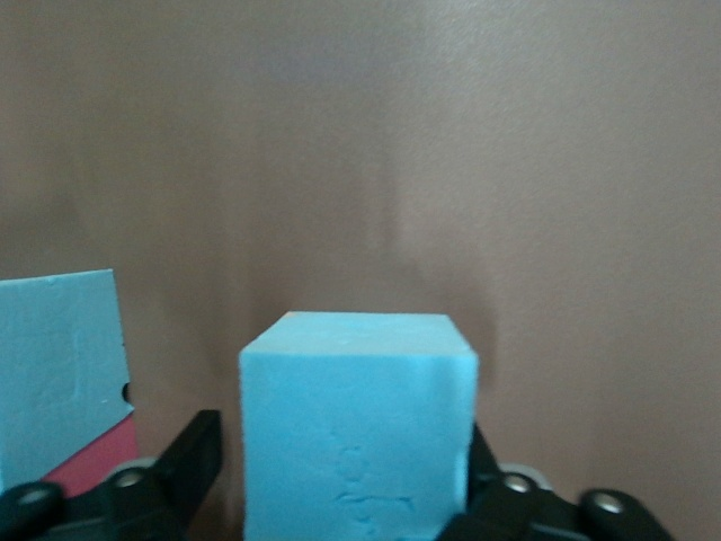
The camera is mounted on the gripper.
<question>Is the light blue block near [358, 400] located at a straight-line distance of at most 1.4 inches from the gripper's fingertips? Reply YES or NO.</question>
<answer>NO.</answer>
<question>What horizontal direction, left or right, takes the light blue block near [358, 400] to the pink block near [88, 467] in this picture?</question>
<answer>left</answer>
